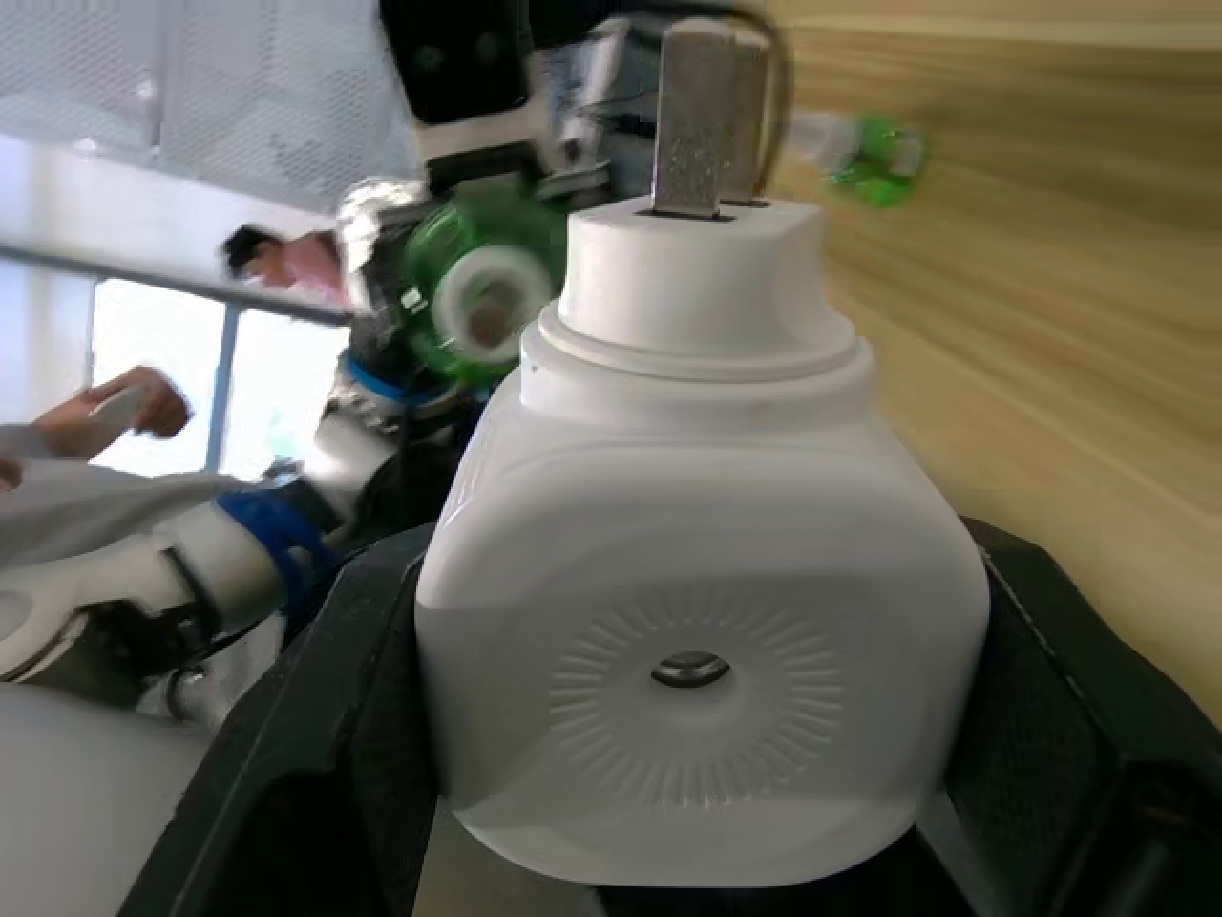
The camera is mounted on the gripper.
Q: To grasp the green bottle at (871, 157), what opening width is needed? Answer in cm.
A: That'd be about 3.9 centimeters.
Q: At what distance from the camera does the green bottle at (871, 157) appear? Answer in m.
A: Maybe 0.380 meters.
